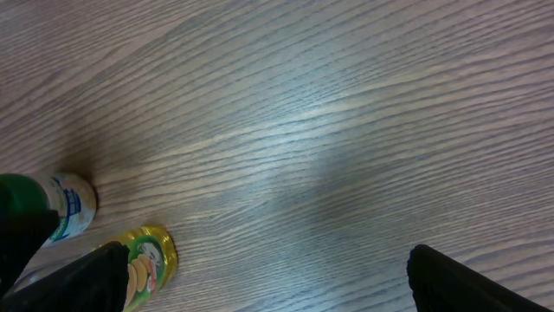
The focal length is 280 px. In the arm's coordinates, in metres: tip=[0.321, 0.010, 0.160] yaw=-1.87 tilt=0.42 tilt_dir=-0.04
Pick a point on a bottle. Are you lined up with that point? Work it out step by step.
Bottle: at (61, 191)
Spot straight below the gripper: (296, 188)
Offset right in the image ≈ -0.204 m
Offset up in the image ≈ -0.002 m
Image right, in the arm's axes = (cos(yaw), sin(yaw)) = (cos(-1.87), sin(-1.87)) = (-0.295, -0.956)
Image up, in the arm's axes = (-sin(yaw), cos(yaw)) = (0.956, -0.295)
Move = offset right × image right + offset up × image up = -0.204 × (-0.295, -0.956) + (-0.002) × (0.956, -0.295) = (0.058, 0.196) m
Target = tip + move = (0.321, 0.010) + (0.058, 0.196) = (0.379, 0.206) m
Length of the move = √(0.058² + 0.196²) = 0.204 m
Lined up (within 0.02 m)? 0.204 ≥ 0.02, so no
